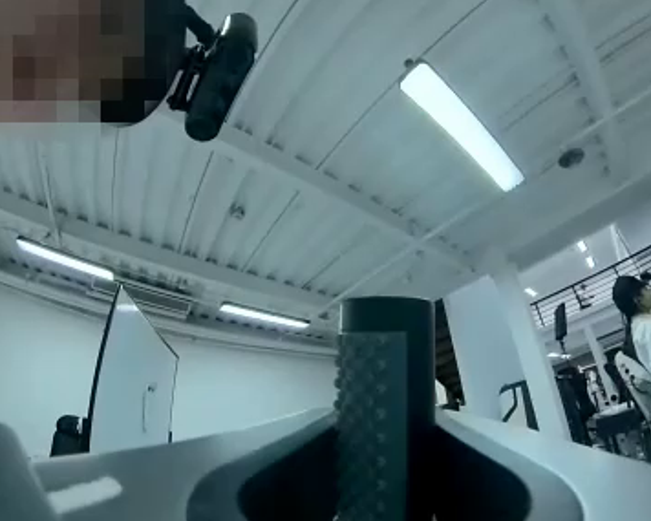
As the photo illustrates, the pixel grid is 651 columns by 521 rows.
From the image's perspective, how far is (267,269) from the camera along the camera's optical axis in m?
3.272

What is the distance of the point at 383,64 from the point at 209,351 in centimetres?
420.6

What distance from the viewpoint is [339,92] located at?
160.0cm

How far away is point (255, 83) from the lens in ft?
5.144

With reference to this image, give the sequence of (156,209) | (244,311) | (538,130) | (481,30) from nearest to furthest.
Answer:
(481,30) < (538,130) < (156,209) < (244,311)

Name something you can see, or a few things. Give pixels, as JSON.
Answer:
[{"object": "ribbed handle", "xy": [383, 425]}]

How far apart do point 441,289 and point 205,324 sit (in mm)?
3444

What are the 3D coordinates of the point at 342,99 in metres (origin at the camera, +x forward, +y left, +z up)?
(1.635, -0.075, 1.014)

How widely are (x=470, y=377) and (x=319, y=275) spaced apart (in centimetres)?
217.5

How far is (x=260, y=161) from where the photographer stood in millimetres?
1857

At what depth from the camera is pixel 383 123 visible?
175.6cm

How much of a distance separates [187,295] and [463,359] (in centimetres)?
366.7

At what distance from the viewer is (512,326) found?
2.257 m

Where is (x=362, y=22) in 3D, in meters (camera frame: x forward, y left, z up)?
(1.243, -0.134, 1.282)

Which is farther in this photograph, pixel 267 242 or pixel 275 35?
pixel 267 242

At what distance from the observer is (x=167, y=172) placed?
83.86 inches

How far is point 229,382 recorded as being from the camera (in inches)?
157.98

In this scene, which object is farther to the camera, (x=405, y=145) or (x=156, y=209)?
(x=156, y=209)
